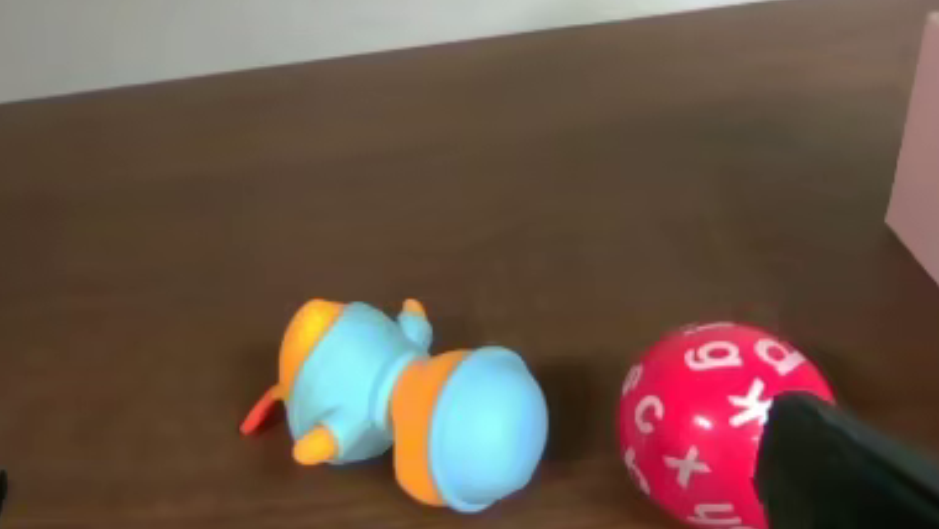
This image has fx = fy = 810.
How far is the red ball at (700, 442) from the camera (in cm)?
24.3
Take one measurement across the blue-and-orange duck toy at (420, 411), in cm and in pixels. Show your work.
Physical span ≈ 10.2 cm
Endpoints: (281, 345), (534, 465)
Apparent span = √((534 − 281)² + (465 − 345)²) = 280 px
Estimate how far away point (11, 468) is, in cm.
31.9
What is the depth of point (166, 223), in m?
0.459
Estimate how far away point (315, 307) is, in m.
0.306
